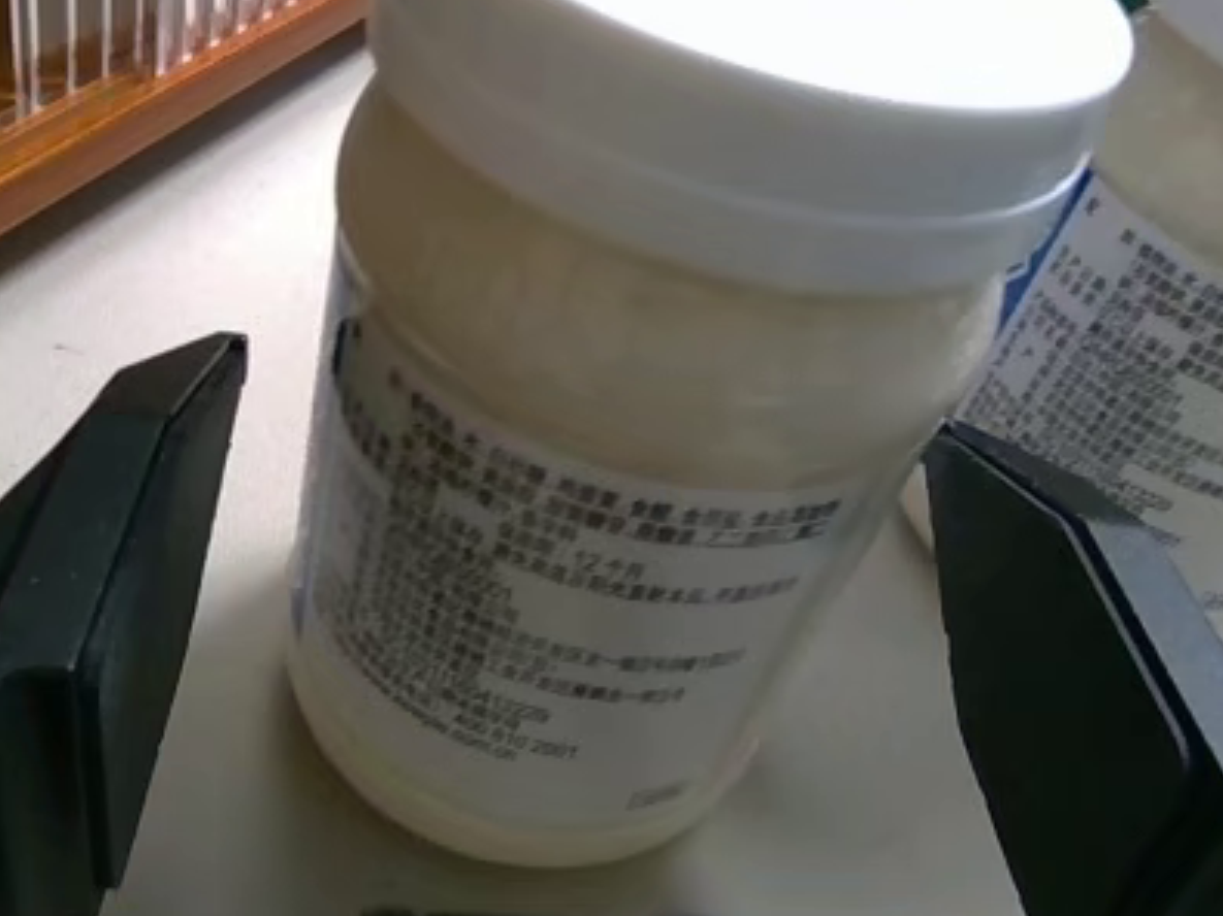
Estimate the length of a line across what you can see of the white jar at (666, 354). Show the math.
Actual size ≈ 4.5 cm
Edges: (343, 256), (927, 433)
Size in the image = √((927 - 343)² + (433 - 256)²) = 610 px
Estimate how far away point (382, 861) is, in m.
0.124
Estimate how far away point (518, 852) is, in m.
0.119
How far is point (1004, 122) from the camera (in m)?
0.071
